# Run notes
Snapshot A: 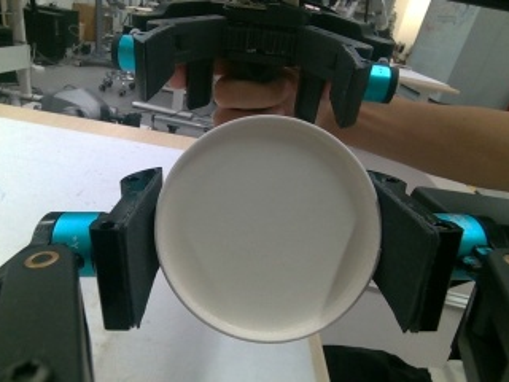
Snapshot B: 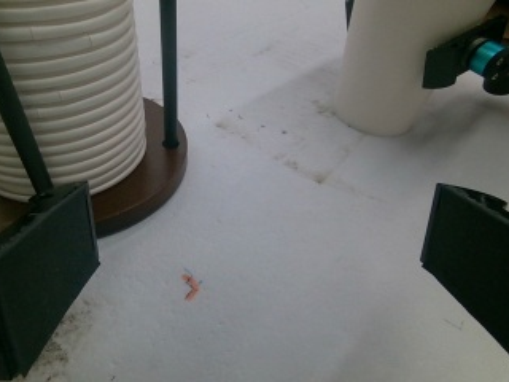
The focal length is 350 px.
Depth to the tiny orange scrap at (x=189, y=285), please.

0.131 metres

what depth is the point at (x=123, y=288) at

0.125 metres

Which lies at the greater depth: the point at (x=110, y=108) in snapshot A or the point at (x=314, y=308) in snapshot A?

the point at (x=110, y=108) in snapshot A

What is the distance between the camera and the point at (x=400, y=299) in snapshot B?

0.142 metres

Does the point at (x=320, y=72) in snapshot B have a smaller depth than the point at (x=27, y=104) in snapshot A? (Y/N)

Y

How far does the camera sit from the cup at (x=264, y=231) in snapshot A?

0.084 metres

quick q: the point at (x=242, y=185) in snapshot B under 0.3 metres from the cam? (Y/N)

Y

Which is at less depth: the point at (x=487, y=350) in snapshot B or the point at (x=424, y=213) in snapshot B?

the point at (x=487, y=350) in snapshot B

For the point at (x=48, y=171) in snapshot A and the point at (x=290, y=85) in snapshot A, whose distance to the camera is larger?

the point at (x=48, y=171) in snapshot A

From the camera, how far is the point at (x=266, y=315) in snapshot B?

0.127 metres

